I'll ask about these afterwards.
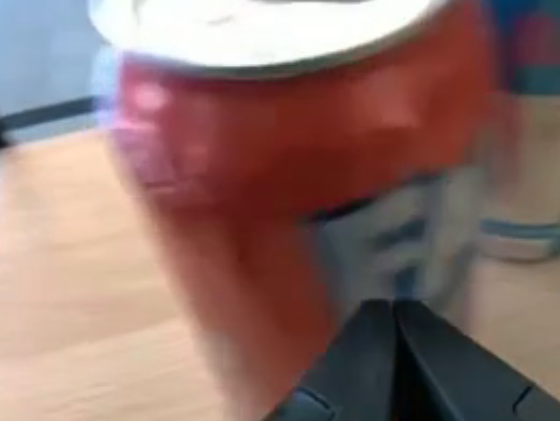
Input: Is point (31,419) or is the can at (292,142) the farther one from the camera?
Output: Point (31,419).
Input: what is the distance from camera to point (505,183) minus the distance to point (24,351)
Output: -34 millimetres.
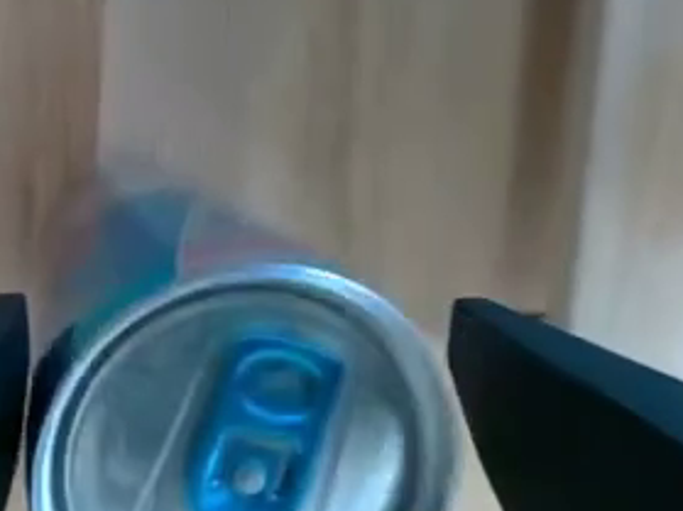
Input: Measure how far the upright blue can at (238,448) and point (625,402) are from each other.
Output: 44 millimetres.
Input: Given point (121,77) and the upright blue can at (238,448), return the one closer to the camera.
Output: The upright blue can at (238,448).
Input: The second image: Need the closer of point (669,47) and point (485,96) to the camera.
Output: Point (669,47).
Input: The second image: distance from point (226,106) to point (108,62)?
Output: 35 millimetres.
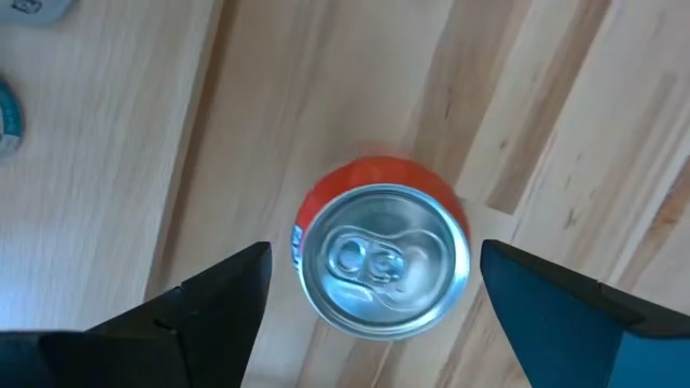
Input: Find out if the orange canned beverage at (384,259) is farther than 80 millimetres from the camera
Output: Yes.
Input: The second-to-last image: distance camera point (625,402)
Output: 81 millimetres.
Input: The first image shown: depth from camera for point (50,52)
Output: 2107 millimetres.
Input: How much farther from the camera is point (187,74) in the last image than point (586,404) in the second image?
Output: 95 millimetres.
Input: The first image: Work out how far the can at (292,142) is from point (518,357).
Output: 121 millimetres.
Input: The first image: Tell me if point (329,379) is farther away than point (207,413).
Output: No.
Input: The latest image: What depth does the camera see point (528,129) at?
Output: 221 millimetres.
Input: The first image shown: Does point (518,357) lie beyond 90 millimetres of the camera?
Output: Yes.
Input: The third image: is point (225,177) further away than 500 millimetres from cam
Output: No.
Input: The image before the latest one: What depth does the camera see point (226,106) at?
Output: 219 millimetres.
